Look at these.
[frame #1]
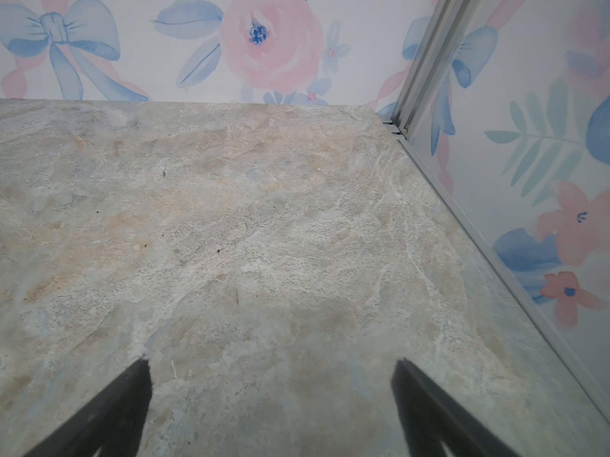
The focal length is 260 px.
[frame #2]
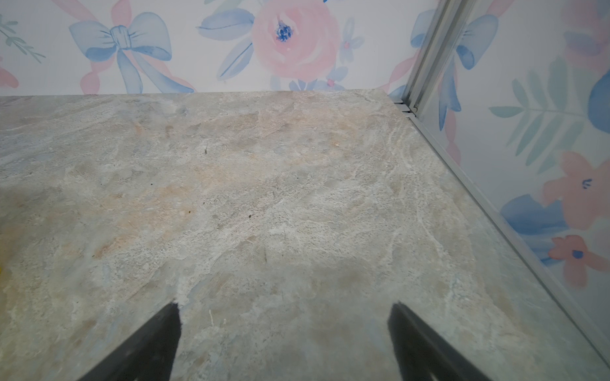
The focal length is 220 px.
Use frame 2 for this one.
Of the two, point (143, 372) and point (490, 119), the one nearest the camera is point (143, 372).
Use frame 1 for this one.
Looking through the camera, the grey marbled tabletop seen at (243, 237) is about 0.230 m away.
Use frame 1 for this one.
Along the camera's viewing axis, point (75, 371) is 0.144 m out.
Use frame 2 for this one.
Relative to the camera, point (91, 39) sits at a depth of 0.308 m.
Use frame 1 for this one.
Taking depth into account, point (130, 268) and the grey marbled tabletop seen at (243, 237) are 0.094 m apart.
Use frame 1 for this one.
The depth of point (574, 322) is 0.274 m.
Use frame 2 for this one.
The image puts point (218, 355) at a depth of 0.148 m.
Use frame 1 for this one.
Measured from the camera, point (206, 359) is 0.165 m away.
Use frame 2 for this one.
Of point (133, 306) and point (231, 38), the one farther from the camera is point (231, 38).
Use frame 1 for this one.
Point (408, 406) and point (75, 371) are 0.187 m apart.
